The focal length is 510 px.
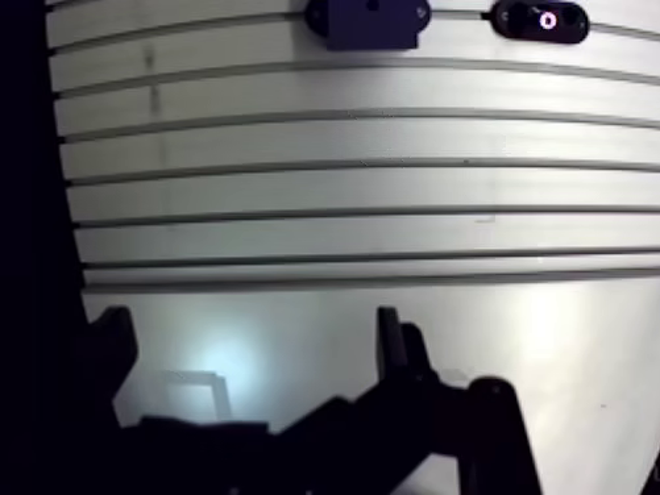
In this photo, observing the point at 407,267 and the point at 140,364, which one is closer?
the point at 407,267

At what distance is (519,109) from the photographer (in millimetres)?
472

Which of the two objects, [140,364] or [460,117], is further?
[140,364]

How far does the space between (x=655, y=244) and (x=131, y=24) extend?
2.089 feet

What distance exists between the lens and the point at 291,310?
54.4 centimetres

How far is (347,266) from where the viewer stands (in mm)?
538

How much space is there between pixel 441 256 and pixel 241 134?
244 mm

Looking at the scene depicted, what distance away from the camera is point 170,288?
54.5 centimetres

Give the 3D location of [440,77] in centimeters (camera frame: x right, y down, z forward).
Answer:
(10.7, -16.7, 46.5)

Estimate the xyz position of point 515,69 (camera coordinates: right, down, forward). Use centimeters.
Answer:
(18.6, -18.2, 46.4)

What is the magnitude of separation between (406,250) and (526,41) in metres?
0.25

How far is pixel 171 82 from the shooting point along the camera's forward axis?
47.3cm

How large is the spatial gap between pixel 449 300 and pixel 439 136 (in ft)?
0.58

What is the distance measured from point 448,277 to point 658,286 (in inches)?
10.75

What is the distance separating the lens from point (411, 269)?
0.54 metres

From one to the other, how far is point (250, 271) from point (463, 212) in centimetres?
23.4

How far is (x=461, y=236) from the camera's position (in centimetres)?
52.2

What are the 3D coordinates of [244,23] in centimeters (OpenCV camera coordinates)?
(-8.5, -22.1, 45.7)

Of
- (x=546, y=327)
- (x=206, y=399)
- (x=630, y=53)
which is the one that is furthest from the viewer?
(x=206, y=399)

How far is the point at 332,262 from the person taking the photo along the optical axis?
53.8cm

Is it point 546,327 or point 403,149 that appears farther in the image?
point 546,327

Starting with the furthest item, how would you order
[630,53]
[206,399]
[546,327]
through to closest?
[206,399], [546,327], [630,53]

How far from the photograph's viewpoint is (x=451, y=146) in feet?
1.60
